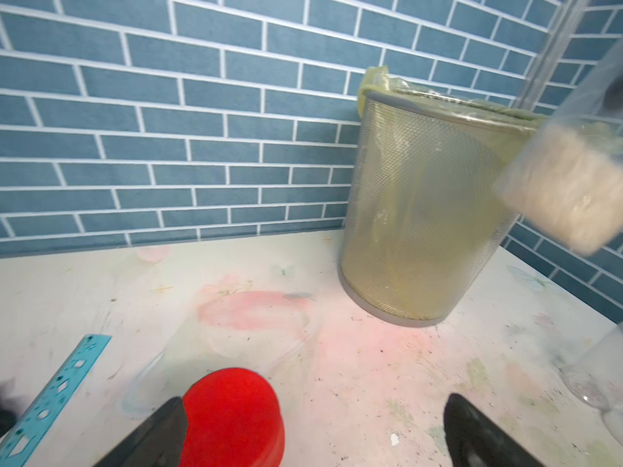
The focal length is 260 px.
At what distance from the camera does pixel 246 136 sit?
48.8 centimetres

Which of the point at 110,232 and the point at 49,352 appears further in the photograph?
the point at 110,232

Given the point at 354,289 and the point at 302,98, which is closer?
the point at 354,289

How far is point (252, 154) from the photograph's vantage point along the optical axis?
50.8 cm

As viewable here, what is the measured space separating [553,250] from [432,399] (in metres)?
0.556

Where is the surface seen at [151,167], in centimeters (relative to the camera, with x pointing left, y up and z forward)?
(26.7, 10.2, 45.0)

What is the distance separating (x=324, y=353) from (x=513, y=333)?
329 mm

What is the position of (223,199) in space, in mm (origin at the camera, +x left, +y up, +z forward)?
(174, 61, 527)

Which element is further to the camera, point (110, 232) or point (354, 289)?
point (110, 232)

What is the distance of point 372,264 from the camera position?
1.228 feet

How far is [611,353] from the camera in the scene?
0.317 m

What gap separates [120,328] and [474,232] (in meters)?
0.450

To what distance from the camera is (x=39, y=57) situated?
34.5 centimetres

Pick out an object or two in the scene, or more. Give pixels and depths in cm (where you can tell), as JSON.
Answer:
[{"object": "red cap", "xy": [232, 416], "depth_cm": 15.0}, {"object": "mesh bin", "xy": [414, 210]}, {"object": "clear jar", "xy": [604, 133]}]

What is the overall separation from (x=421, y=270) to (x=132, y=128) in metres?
0.465

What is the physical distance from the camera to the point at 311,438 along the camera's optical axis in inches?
10.16

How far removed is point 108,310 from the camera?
0.351 meters

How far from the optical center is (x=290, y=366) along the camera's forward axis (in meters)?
0.318
